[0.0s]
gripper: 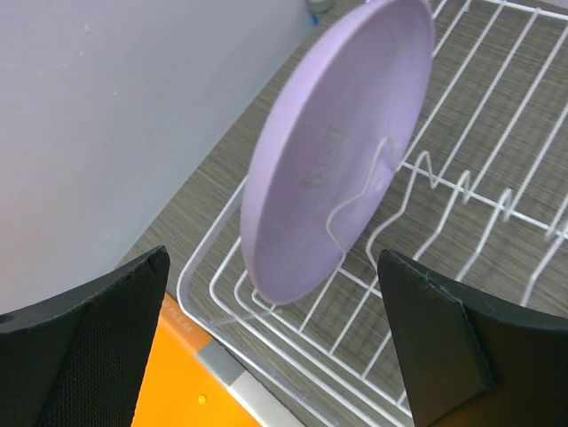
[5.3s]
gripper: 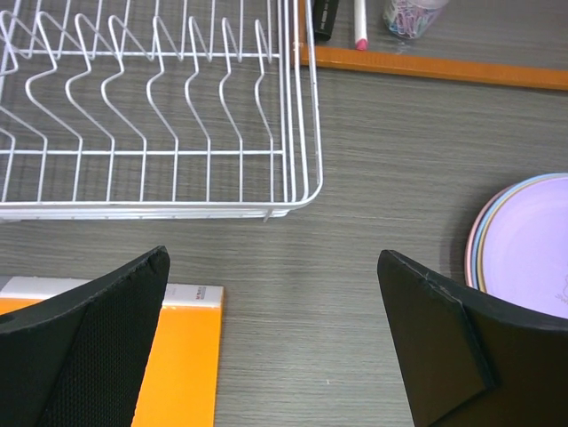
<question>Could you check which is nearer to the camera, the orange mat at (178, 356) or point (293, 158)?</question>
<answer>The orange mat at (178, 356)</answer>
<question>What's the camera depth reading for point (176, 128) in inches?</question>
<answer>14.0 in</answer>
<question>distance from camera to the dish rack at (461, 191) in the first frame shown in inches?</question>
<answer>11.6 in</answer>
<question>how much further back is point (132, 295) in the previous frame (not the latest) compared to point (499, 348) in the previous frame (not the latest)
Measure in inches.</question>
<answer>1.7 in</answer>
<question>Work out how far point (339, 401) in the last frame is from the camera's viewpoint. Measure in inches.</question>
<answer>12.0 in</answer>
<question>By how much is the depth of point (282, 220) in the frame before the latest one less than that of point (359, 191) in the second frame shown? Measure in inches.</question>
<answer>5.9 in</answer>
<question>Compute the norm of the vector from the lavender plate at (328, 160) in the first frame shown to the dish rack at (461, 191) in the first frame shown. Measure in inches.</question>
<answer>5.4 in</answer>
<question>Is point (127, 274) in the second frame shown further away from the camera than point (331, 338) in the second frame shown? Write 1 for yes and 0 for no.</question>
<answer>0</answer>
